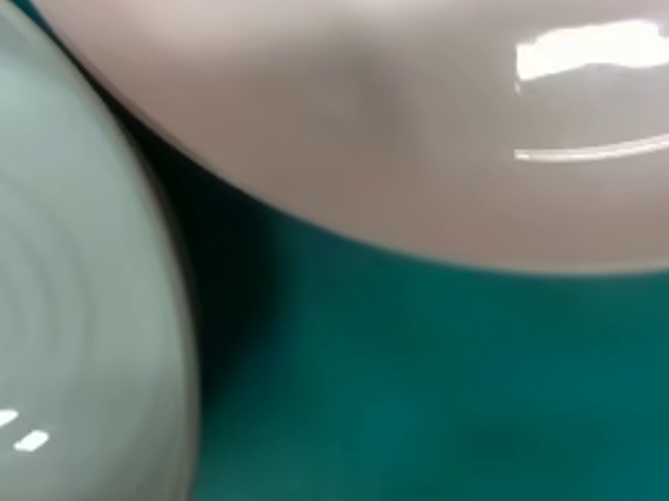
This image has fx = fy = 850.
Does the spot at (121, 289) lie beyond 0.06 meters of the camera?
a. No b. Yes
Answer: b.
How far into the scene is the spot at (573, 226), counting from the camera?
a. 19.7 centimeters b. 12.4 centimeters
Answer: b.
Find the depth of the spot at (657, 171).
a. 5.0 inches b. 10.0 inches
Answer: a.
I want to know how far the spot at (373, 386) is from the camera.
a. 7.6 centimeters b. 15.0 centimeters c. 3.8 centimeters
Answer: b.
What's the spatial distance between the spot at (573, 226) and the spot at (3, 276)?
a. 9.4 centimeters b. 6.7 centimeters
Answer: a.
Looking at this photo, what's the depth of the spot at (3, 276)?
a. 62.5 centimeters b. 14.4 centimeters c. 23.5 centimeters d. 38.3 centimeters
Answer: b.
